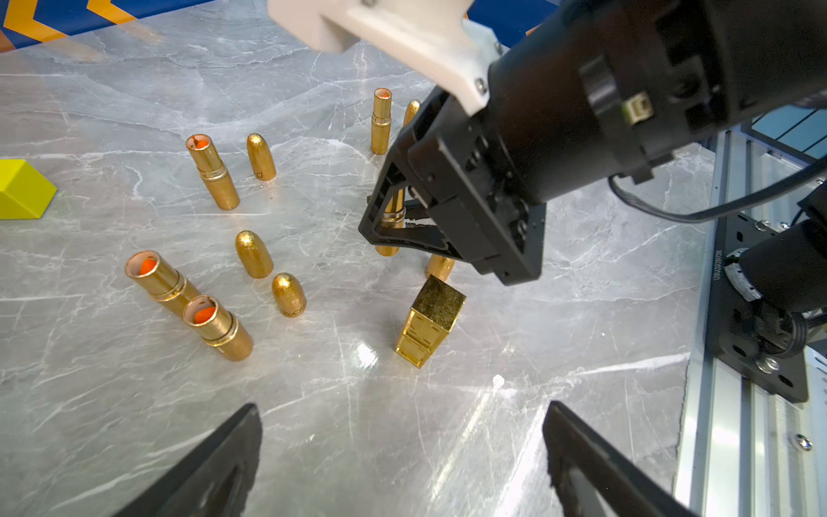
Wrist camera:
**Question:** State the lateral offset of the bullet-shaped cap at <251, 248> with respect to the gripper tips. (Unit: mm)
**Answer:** For the bullet-shaped cap at <251, 248>: 104 mm to the left.

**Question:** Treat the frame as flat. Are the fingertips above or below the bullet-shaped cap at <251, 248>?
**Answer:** In the frame, the fingertips are below the bullet-shaped cap at <251, 248>.

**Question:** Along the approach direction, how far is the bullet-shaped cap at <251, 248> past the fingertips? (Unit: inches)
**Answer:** 4.5 in or so.

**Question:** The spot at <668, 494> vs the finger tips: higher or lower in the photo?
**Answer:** The spot at <668, 494> is lower in the photo.

